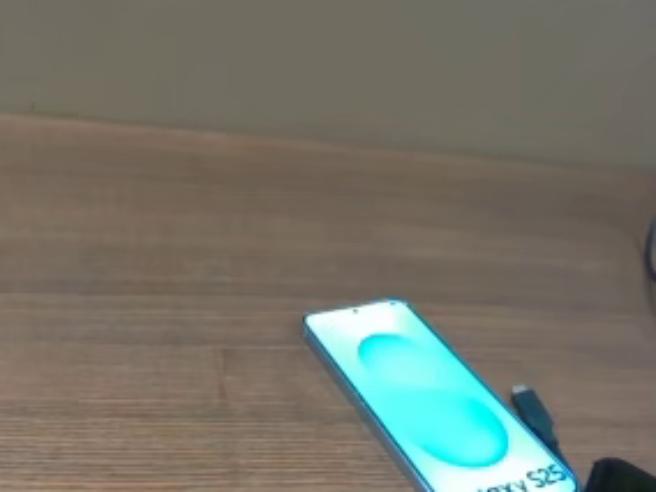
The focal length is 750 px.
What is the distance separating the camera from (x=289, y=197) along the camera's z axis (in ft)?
1.783

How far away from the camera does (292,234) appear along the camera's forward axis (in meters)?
0.498

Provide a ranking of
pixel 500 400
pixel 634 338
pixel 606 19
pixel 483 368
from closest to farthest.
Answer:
1. pixel 500 400
2. pixel 483 368
3. pixel 634 338
4. pixel 606 19

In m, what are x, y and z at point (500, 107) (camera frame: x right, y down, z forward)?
(0.146, -0.121, 0.674)

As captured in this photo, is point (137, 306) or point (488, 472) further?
point (137, 306)

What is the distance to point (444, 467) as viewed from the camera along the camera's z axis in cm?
33.9

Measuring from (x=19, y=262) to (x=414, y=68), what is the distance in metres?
0.370

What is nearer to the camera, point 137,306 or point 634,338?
point 137,306

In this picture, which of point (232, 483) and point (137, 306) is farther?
point (137, 306)

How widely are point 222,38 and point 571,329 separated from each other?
0.329 metres

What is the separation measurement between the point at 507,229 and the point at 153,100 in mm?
291

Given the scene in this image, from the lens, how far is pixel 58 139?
0.547 m

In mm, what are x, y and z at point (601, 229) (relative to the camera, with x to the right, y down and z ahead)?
(207, -13, 607)

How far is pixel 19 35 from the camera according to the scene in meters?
0.539

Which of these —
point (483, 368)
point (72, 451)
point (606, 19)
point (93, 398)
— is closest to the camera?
point (72, 451)

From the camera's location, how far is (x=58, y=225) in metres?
0.448

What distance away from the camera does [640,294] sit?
20.93 inches

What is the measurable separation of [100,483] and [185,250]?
18.5 centimetres

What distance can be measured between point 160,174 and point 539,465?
32.0cm

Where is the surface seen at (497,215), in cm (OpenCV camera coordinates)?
(12.5, -2.3, 58.9)

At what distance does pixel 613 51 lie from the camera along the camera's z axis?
67.1 centimetres

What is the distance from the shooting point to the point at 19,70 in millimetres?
553

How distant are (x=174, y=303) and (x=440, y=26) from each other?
34.6 centimetres
